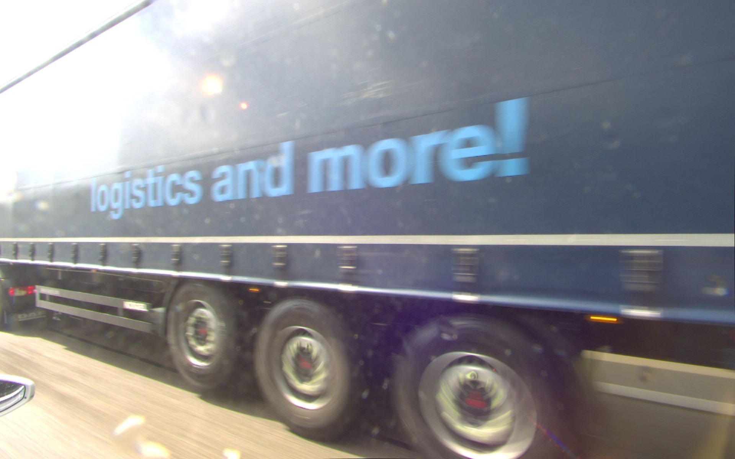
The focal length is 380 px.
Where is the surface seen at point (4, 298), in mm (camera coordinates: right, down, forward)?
(-6256, 1017, 6457)

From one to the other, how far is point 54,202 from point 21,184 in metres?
1.23

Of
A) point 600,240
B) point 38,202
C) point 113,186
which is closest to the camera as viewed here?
point 600,240

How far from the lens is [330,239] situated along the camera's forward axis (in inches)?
97.9

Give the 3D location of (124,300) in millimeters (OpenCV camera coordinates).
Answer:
(-3275, 824, 5058)

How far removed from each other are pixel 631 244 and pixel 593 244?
0.14m

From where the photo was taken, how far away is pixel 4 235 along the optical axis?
6.08 m

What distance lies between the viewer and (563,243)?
1.78 metres

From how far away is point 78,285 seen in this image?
5.94 metres

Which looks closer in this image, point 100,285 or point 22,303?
point 100,285

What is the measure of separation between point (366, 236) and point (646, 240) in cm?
142

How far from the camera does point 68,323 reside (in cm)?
665

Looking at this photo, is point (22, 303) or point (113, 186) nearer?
point (113, 186)

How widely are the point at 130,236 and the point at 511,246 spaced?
155 inches

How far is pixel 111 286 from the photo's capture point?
18.2 feet

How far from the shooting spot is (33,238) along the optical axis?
5.50 meters

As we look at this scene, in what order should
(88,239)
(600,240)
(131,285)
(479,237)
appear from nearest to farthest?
(600,240)
(479,237)
(88,239)
(131,285)

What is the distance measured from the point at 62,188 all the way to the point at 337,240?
4.70m

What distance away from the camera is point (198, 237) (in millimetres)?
3401

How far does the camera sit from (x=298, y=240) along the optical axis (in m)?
2.66

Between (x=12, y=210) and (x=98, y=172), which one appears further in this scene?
(x=12, y=210)

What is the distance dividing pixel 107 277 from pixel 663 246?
6.40 metres

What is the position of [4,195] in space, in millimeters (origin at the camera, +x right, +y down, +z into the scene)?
(-5886, -641, 6078)
